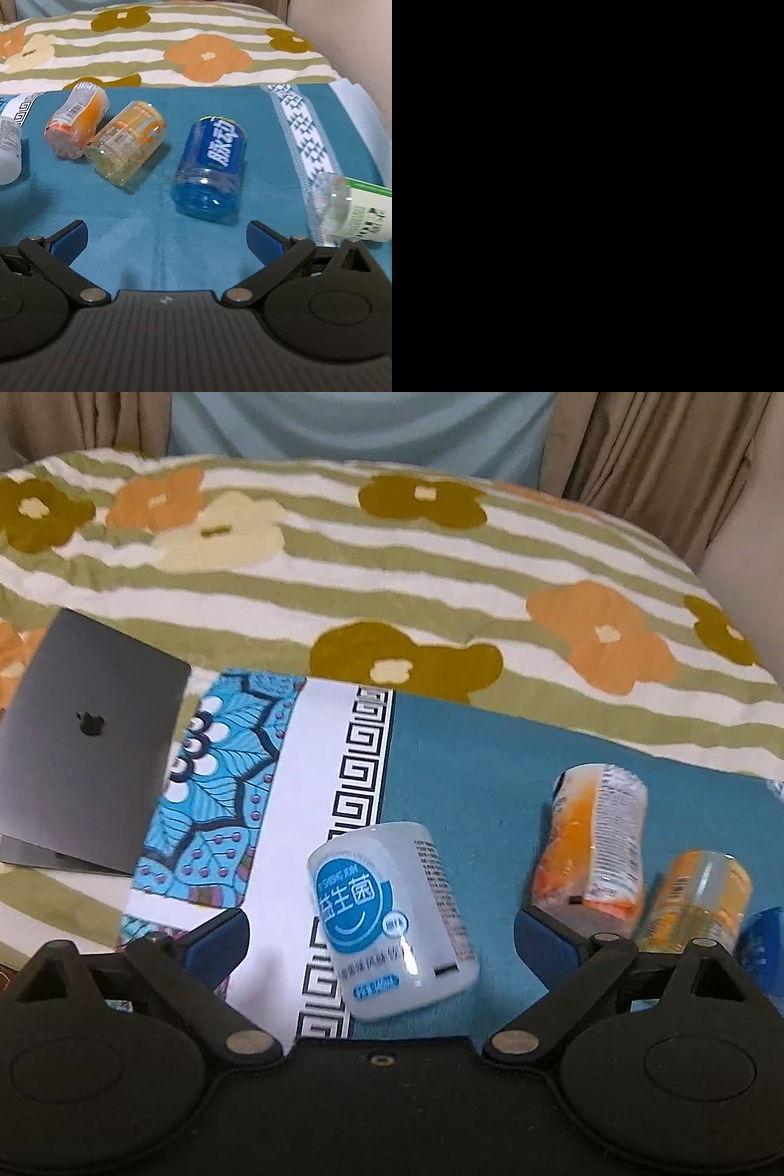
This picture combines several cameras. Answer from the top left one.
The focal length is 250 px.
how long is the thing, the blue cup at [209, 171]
I make the blue cup at [209, 171] about 0.105 m.

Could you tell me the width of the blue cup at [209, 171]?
About 0.062 m across.

